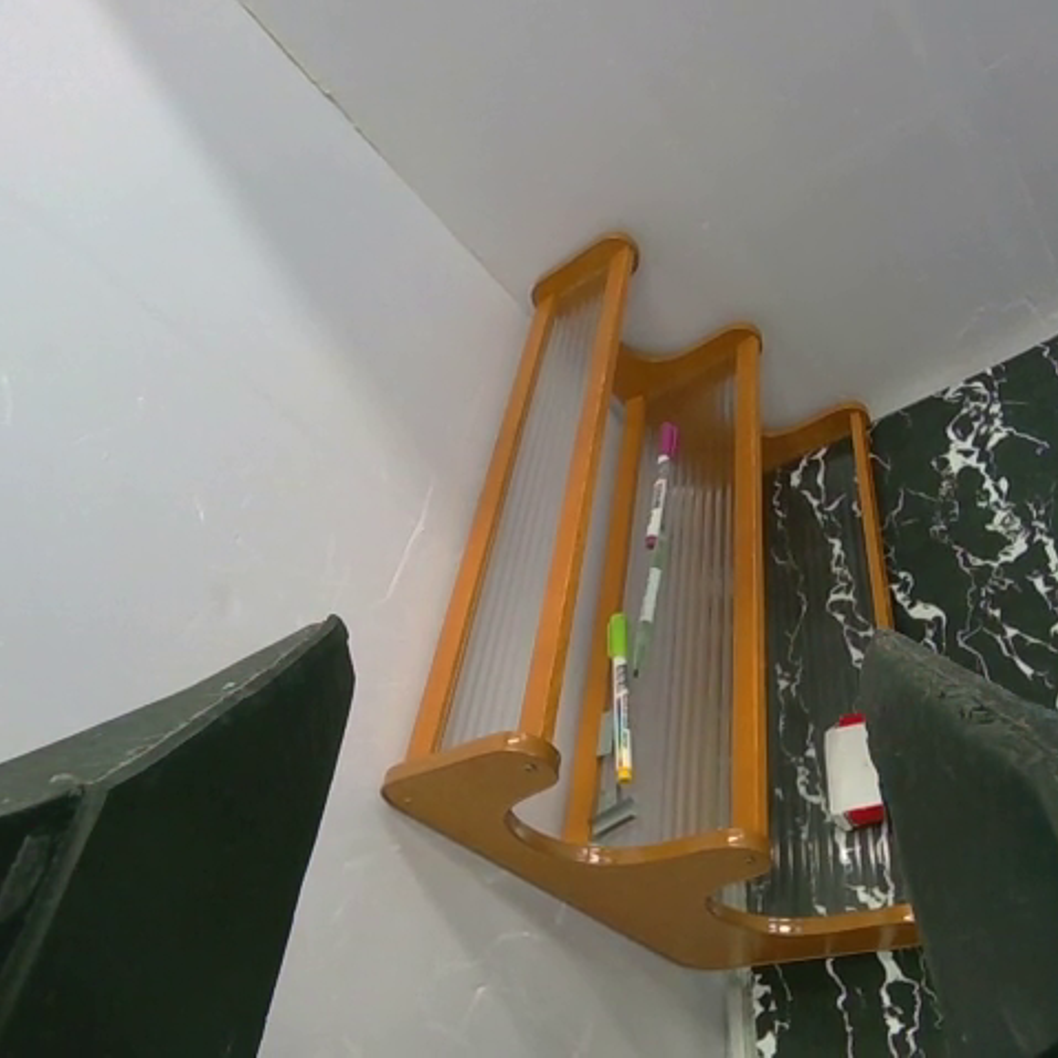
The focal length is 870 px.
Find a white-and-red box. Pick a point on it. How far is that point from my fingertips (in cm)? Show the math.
Where the fingertips would meet: at (600, 644), depth ≈ 14.9 cm
White-and-red box: at (855, 794), depth ≈ 59.9 cm
Ahead = object depth - fingertip depth = 59.9 - 14.9 = 45.0 cm
Right of the fingertips ≈ 17.2 cm
Down from the fingertips ≈ 16.1 cm
Total distance = sqrt(ahead^2 + right^2 + down^2) = sqrt(45.0^2 + 17.2^2 + 16.1^2) = 50.8 cm
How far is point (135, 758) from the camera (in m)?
0.087
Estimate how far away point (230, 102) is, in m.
0.565
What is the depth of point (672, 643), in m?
0.616
